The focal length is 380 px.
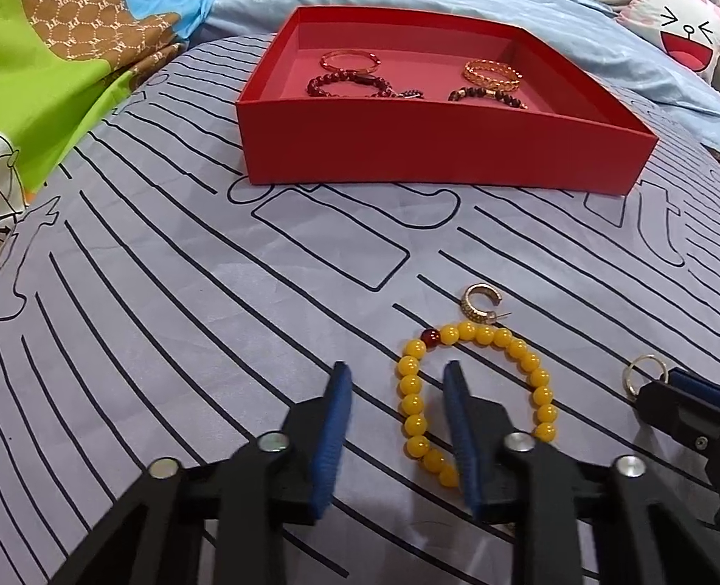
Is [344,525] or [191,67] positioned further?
[191,67]

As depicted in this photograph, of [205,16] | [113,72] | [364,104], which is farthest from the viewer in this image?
[205,16]

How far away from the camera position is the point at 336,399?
101mm

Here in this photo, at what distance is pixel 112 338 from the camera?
5.20 inches

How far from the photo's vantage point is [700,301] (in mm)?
150

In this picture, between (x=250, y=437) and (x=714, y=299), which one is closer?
(x=250, y=437)

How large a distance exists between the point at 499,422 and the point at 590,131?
6.44 inches

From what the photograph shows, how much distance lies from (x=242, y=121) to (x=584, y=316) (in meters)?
0.179

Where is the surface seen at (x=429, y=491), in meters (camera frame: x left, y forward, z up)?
(-0.021, 0.107, -0.064)

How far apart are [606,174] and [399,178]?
12.9 centimetres

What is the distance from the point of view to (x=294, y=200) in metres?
0.181

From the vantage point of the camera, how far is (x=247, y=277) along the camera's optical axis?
0.502 ft

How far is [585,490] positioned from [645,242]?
0.603 ft

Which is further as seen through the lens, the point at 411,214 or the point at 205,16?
the point at 205,16

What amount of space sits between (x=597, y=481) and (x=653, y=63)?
0.730 m

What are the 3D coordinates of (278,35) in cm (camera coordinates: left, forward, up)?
(6.2, 21.3, 17.8)

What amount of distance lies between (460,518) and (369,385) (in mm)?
56

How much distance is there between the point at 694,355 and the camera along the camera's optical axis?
13.1cm

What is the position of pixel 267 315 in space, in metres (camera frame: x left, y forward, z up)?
(0.036, 0.144, -0.009)

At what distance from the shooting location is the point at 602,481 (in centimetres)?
6.2

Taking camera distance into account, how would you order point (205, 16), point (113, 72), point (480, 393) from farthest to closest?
point (205, 16)
point (113, 72)
point (480, 393)

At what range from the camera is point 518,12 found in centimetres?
43.7

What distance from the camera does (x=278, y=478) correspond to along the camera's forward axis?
0.072 m
